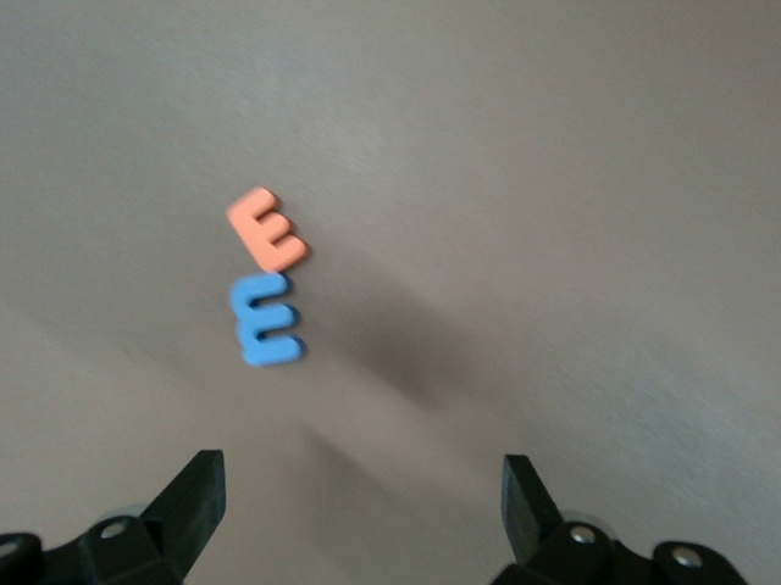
What's the biggest dimension of the orange letter seen at (269, 230), in centimeters? Round it.
Answer: 3 centimeters
Any idea how wide the orange letter seen at (269, 230) is, in centimeters? Round it.
Answer: 2 centimeters
What's the distance from my viewpoint to the orange letter seen at (269, 230), in centimeters? Round it.
Answer: 19 centimeters
Where along the depth axis is the blue letter seen at (266, 318), counting from the camera, in centimeters? Round it.
Answer: 19 centimeters
